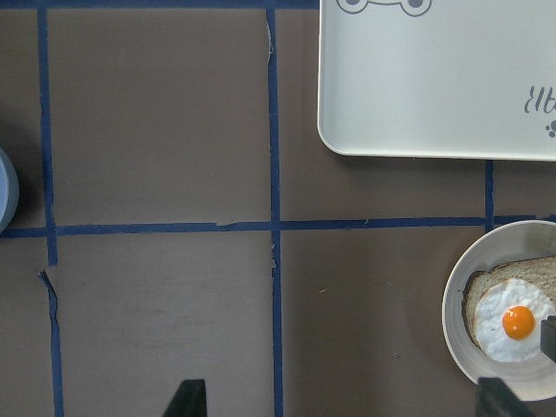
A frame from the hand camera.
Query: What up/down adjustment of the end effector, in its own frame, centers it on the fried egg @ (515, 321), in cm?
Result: 7.3 down
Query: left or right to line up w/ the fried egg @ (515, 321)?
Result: right
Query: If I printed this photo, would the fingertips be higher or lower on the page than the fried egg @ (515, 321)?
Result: lower
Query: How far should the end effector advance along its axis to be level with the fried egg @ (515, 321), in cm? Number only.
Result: 30.6
